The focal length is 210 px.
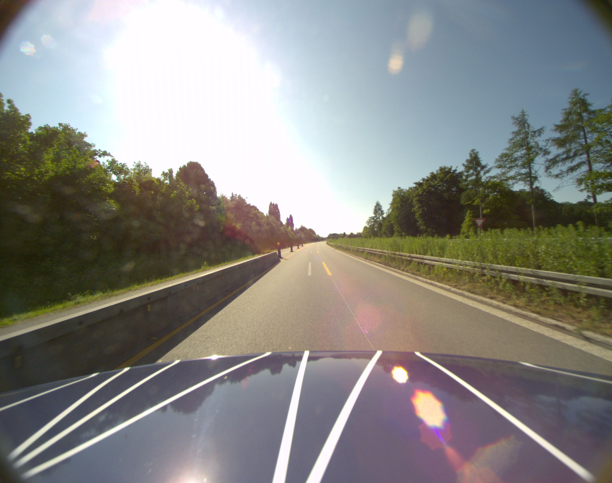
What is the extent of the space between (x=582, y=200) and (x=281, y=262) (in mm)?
23986

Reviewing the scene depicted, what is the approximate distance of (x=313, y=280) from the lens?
9206mm

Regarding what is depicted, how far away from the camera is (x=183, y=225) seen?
844 inches

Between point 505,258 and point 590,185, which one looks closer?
point 505,258

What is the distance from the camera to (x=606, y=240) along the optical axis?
391cm

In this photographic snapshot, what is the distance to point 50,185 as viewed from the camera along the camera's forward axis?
10.1 metres

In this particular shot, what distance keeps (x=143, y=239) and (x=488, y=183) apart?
3605 centimetres

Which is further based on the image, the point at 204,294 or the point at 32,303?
the point at 32,303

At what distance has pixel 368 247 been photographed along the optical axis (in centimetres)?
1758

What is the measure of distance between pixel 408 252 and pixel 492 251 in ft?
15.3

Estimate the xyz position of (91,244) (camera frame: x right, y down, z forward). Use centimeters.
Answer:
(-1257, 1, 1254)

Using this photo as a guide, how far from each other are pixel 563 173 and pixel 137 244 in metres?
32.7

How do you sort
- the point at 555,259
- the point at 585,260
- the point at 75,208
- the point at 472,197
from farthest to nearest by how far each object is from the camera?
1. the point at 472,197
2. the point at 75,208
3. the point at 555,259
4. the point at 585,260

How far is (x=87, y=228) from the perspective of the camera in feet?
36.9

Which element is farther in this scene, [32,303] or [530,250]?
[32,303]

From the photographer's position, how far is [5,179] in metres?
8.89

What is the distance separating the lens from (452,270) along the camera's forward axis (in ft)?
22.7

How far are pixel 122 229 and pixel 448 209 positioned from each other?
39.9 metres

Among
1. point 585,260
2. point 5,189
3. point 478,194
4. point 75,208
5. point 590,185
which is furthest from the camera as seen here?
point 478,194

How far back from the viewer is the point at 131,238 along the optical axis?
13810 mm

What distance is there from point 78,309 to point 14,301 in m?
3.38

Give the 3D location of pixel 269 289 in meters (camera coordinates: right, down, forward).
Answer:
(-1.33, 1.61, 7.52)

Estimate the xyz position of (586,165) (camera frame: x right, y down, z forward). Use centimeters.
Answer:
(2187, -612, 1684)
